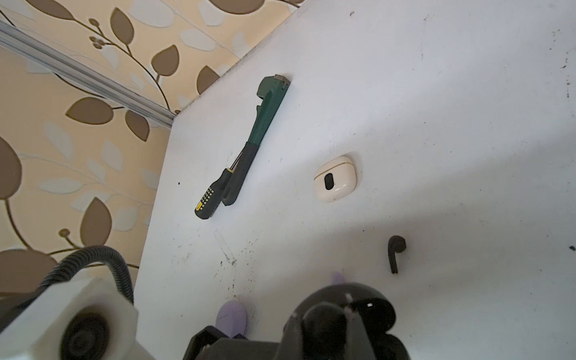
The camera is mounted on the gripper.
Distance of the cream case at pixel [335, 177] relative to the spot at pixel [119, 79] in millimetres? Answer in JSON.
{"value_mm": 722}
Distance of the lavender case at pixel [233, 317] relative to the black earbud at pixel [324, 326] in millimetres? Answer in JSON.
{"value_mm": 303}
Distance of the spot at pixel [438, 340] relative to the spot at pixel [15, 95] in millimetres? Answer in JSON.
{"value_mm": 877}
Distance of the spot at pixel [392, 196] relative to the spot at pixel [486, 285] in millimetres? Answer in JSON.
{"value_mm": 107}
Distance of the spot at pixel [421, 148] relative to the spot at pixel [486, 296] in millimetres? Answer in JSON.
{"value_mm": 136}
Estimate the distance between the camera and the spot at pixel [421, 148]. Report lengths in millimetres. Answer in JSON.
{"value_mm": 263}
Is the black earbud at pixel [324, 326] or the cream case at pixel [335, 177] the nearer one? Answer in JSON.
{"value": "black earbud"}
